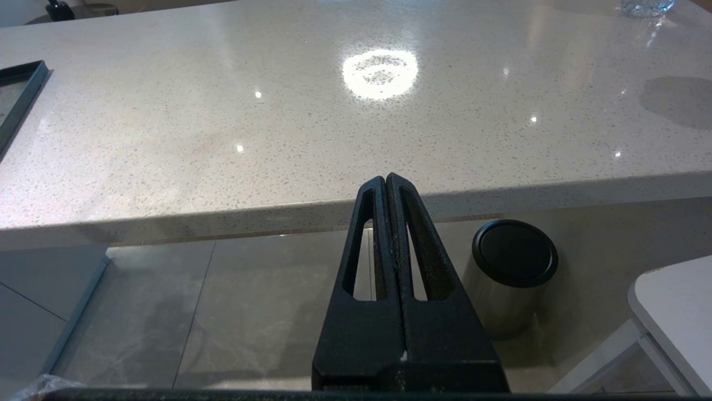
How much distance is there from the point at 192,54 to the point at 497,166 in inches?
20.65

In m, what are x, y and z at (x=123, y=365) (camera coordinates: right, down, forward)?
(-0.714, 0.507, 1.085)

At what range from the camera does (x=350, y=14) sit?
0.637 meters

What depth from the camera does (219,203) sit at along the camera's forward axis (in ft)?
1.163

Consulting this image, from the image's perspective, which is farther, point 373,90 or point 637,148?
point 373,90

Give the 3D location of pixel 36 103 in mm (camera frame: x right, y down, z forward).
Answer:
(-483, -147, 537)

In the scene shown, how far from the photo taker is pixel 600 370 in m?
0.441

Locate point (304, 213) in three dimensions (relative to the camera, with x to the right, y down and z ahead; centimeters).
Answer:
(-5.0, 1.3, 34.7)

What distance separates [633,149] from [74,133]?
66.0 centimetres

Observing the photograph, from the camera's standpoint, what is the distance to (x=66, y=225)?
36.1cm

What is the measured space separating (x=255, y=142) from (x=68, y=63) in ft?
1.560

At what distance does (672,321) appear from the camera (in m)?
0.326

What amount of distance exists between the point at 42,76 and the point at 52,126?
0.176 metres

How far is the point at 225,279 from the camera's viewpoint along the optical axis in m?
1.256

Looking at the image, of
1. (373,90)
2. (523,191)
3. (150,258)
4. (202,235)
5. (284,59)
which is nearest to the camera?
(523,191)

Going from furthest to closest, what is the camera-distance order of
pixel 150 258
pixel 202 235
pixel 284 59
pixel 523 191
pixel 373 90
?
pixel 150 258 > pixel 284 59 > pixel 373 90 > pixel 202 235 > pixel 523 191

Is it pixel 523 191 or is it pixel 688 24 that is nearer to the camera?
pixel 523 191

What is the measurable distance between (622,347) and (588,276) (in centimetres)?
45.6

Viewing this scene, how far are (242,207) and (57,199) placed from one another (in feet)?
0.719

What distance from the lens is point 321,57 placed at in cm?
53.9

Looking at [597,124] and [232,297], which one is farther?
[232,297]

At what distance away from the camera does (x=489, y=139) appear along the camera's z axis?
375 mm

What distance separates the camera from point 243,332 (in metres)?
1.122
